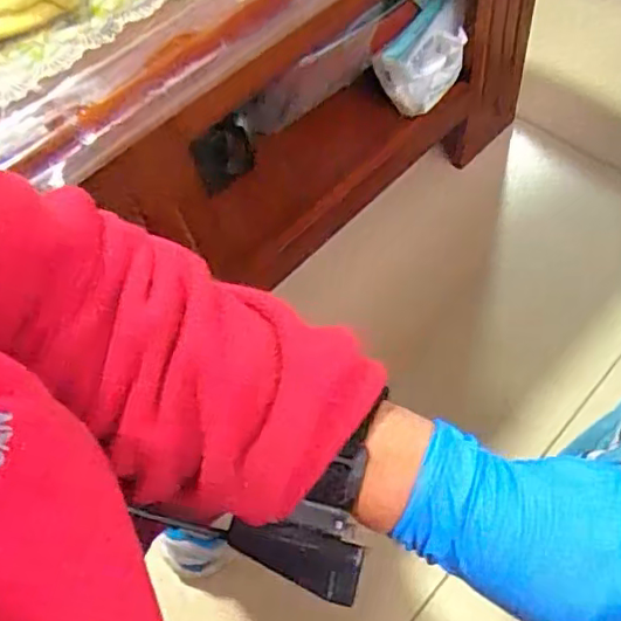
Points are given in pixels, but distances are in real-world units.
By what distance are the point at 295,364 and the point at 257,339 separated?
0.022 m

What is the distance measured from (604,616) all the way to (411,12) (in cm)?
72.2

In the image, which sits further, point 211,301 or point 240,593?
point 240,593

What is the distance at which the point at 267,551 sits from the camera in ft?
1.131

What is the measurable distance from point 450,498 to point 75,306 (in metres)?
0.190

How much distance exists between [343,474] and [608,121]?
2.968 ft

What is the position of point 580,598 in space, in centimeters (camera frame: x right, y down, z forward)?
(12.7, 13.5, 31.2)

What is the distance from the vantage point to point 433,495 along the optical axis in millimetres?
322

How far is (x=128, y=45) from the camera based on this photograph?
1.712 ft

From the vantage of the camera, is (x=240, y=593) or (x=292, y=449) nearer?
(x=292, y=449)

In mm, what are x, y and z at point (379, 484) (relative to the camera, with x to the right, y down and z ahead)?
(33, 82, 320)

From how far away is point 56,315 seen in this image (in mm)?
285

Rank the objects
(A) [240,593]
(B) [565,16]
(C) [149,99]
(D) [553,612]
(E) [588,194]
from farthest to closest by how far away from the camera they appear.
1. (B) [565,16]
2. (E) [588,194]
3. (A) [240,593]
4. (C) [149,99]
5. (D) [553,612]

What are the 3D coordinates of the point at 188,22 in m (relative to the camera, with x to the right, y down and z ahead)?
(-0.093, -0.223, 0.535)

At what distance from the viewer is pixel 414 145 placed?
34.03 inches

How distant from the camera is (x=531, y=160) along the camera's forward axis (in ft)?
3.436

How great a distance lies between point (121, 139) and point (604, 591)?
17.27 inches

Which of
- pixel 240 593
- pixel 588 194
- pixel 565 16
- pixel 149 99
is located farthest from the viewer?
pixel 565 16

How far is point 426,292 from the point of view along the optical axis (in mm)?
1049

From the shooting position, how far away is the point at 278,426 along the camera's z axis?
1.062ft

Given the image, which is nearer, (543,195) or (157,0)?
(157,0)

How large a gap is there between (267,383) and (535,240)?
774 mm

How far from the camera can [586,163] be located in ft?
3.336
